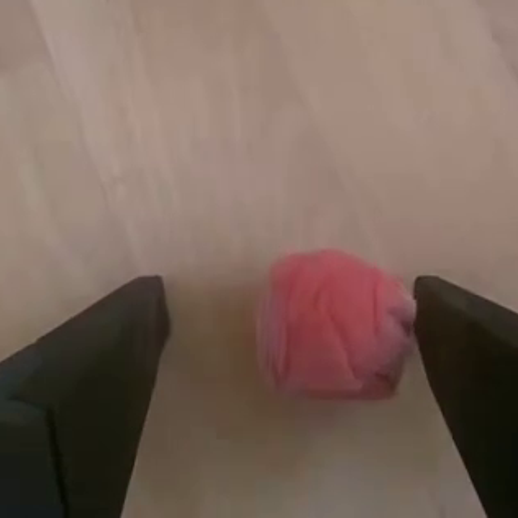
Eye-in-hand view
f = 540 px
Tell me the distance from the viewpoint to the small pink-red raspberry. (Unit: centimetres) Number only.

9.7

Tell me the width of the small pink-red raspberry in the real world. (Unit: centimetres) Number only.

3.0

